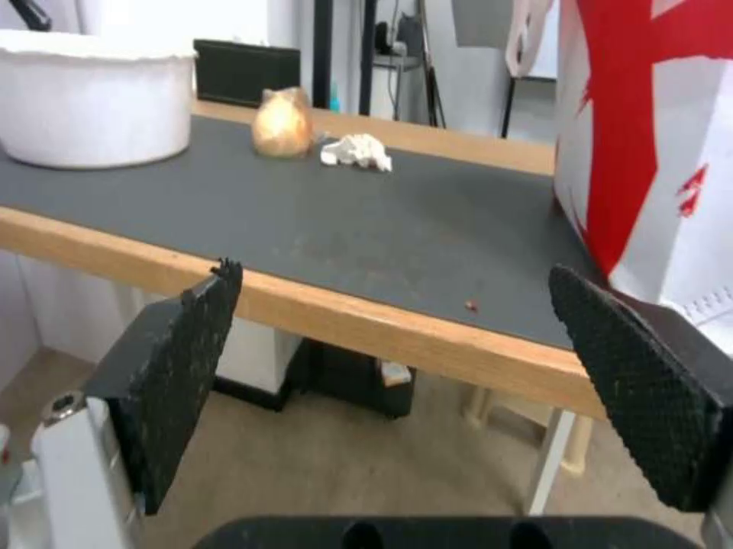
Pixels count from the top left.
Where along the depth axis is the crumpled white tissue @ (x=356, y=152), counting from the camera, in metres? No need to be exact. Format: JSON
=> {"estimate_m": 0.50}
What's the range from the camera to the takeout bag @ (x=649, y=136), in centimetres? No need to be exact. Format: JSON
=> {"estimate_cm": 23}
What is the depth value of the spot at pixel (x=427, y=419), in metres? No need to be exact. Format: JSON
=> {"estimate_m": 1.30}
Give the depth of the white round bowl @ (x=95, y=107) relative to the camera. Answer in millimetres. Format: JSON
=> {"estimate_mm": 379}
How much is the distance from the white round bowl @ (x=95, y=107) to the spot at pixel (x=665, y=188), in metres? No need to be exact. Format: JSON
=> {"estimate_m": 0.49}
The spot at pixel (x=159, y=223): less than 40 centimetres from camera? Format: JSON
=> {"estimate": true}
